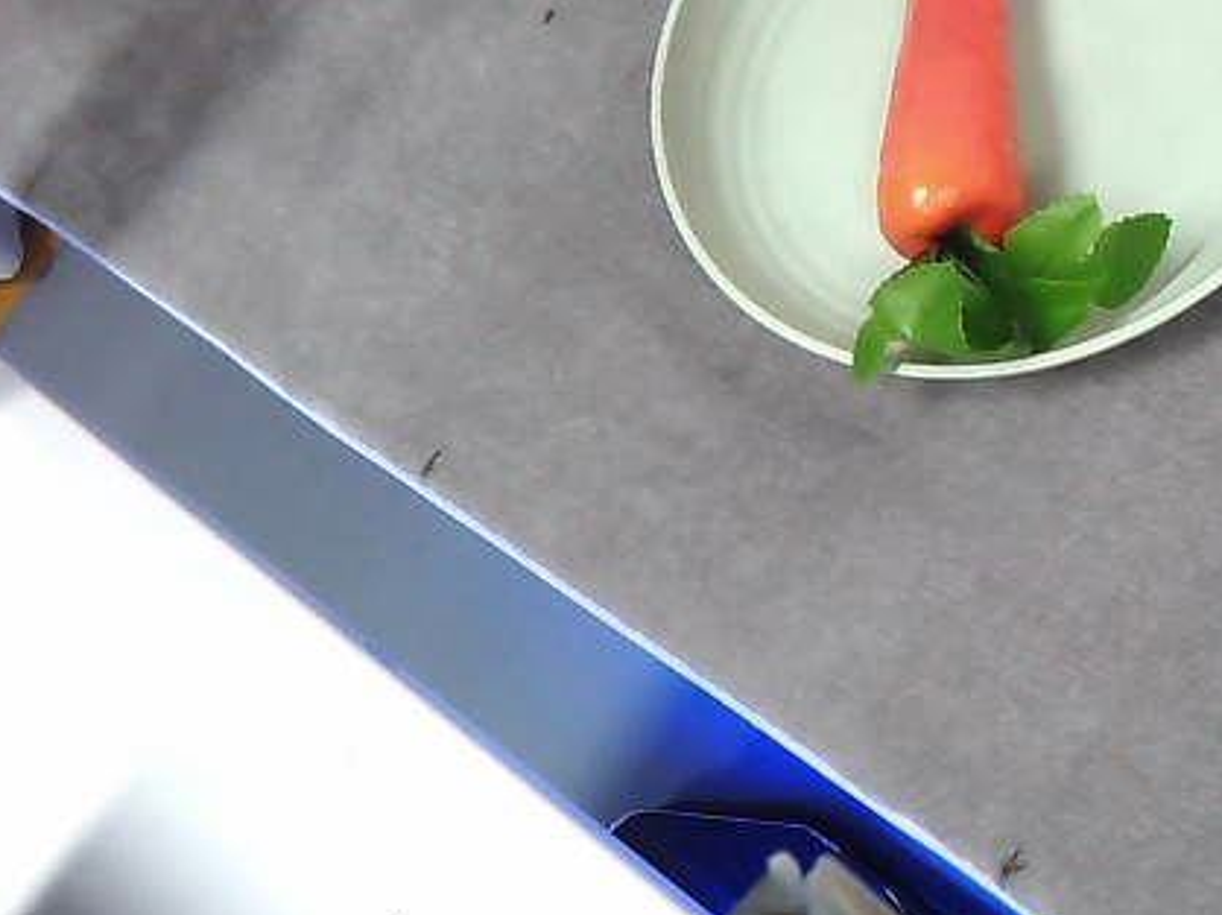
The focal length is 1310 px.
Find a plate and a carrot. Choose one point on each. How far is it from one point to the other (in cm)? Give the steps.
Plate: at (1188, 80), depth ≈ 36.5 cm
Carrot: at (948, 147), depth ≈ 34.0 cm
Gap across the image ≈ 7.4 cm
Depth gap = 36.5 − 34.0 = 2.5 cm
Distance = √(gap across the image² + depth gap²) = √(7.4² + 2.5²) = 7.8 cm
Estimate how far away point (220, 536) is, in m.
0.441
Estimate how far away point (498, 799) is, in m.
0.393
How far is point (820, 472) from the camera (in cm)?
37.5
